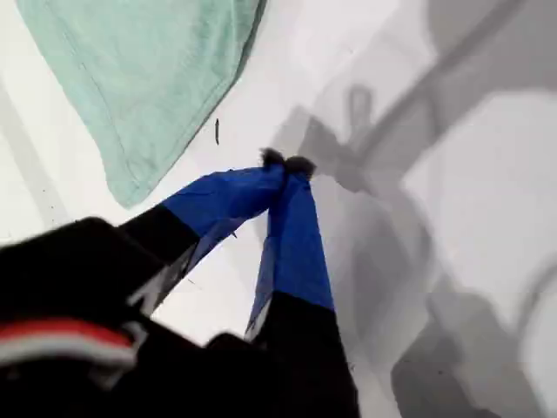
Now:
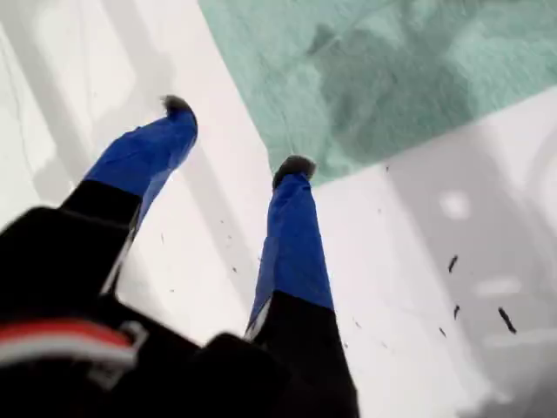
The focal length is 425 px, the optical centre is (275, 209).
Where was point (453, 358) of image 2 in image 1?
[243, 283]
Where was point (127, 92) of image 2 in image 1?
out of view
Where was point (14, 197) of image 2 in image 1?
out of view
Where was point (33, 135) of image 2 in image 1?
out of view
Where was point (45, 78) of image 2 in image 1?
out of view
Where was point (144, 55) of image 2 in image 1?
out of view
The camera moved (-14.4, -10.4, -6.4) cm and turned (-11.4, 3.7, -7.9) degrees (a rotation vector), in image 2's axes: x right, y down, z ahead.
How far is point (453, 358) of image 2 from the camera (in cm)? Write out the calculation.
Match in image 1: (243, 283)
Lens distortion: small
Corrected for the turn = (243, 283) rotated by (11.4, -3.7, 7.9) degrees = (212, 191)
Disparity in x = 212 - 453 = -241 px
Pixels from centre = 212 - 275 = -63 px
Depth = (focal length * move right - pixels from centre * move ahead) / disparity = (425 * (-14.4) - (-63) * (-6.4)) / (-241) = (-6120 - 403.2) / (-241) = -6523.2 / (-241) = 27.1 cm
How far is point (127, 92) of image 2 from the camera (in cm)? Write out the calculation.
Match in image 1: out of view, so can't triangulate
Estimated depth ~ 36.7 cm
